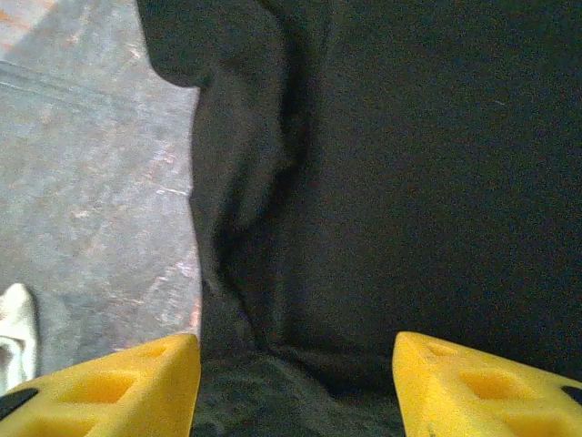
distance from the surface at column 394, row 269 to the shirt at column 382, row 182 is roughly 1.3 in
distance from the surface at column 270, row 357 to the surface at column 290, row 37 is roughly 5.6 in
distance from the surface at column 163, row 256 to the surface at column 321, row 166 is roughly 4.9 in
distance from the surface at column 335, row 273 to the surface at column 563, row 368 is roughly 3.1 in
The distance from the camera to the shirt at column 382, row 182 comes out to 5.3 in.
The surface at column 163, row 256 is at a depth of 8.7 in.
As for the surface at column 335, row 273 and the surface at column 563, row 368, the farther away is the surface at column 335, row 273.
